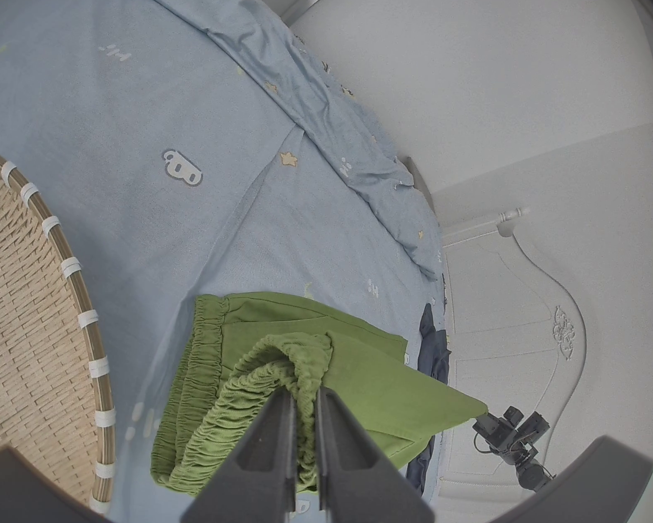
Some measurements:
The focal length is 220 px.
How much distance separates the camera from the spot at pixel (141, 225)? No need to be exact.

6 in.

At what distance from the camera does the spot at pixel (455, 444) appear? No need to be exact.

26 in.

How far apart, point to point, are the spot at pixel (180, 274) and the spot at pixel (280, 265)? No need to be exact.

5 in.

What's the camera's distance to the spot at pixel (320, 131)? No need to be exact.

17 in.

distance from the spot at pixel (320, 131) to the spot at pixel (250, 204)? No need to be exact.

11 in.

